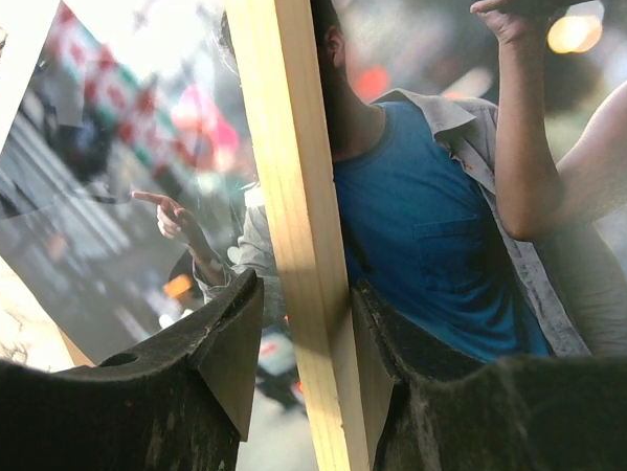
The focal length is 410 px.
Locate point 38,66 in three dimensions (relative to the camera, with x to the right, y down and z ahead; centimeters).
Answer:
(-11.6, -7.1, 17.3)

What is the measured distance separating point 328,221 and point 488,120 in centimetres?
5.4

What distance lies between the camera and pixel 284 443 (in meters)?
0.20

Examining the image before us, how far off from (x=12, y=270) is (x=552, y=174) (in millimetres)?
299

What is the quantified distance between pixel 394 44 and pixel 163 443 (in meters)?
0.11

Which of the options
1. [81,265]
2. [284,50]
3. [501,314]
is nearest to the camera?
[284,50]

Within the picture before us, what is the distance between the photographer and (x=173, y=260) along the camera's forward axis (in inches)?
7.32

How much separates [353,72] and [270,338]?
0.12m

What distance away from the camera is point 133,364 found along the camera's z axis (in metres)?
0.07

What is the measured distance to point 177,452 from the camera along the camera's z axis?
67 millimetres

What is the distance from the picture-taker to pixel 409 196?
12.9 cm

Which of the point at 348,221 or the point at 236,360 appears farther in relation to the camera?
the point at 348,221

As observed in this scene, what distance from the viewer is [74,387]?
0.04m

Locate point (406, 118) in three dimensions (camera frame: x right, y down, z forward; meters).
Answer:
(0.027, -0.034, 0.119)

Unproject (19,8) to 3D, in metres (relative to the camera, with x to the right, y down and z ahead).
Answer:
(-0.121, -0.093, 0.169)

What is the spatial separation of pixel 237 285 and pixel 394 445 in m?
0.08

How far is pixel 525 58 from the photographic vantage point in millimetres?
101

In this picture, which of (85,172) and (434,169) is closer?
(434,169)

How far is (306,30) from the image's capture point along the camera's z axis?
113 mm

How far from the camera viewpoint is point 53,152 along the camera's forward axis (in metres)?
0.19

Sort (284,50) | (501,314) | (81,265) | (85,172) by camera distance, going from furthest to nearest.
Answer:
(81,265) → (85,172) → (501,314) → (284,50)

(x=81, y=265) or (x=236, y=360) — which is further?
(x=81, y=265)

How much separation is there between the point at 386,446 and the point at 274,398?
129 millimetres
